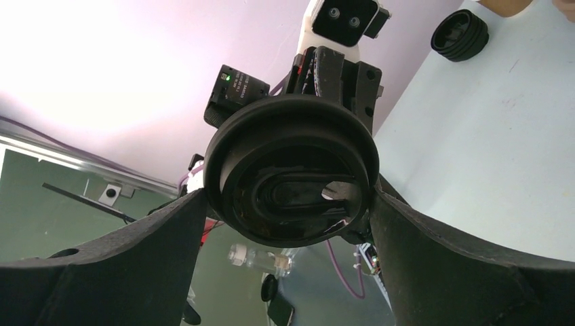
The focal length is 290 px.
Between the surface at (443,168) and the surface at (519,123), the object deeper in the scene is the surface at (443,168).
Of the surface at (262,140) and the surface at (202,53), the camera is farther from the surface at (202,53).
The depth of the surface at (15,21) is 60.4 centimeters.
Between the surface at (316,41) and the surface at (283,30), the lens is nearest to the surface at (316,41).
